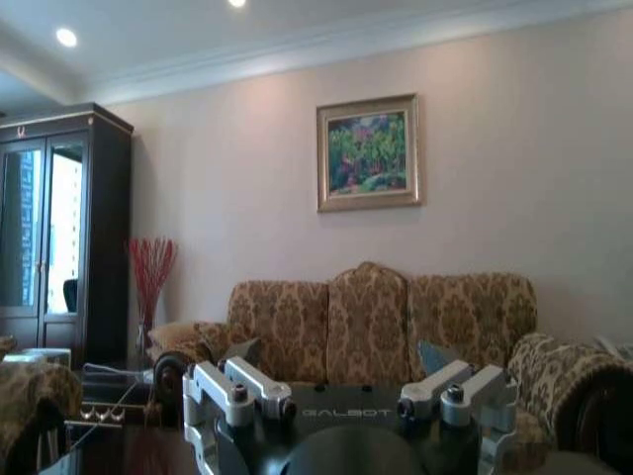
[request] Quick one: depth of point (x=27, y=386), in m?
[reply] 1.27 m
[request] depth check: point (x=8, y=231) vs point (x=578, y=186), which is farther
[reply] point (x=8, y=231)
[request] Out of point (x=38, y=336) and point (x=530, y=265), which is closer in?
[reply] point (x=530, y=265)
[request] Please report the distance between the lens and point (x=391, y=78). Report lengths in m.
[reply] 2.47 m
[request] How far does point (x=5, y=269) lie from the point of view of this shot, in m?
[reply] 2.67 m
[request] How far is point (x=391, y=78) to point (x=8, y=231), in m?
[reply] 3.33 m
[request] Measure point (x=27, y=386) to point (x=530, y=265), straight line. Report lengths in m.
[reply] 2.74 m
